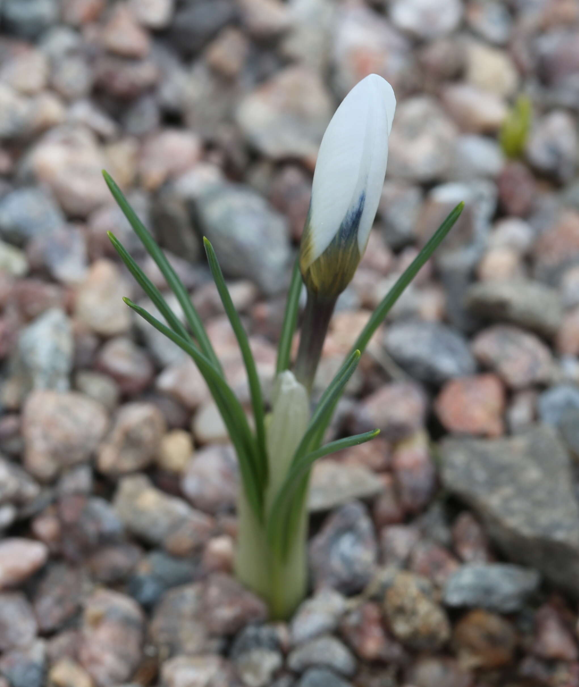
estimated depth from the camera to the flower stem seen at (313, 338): 6.5 inches
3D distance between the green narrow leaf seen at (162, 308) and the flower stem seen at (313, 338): 0.8 inches
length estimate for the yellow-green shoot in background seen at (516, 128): 0.6 inches
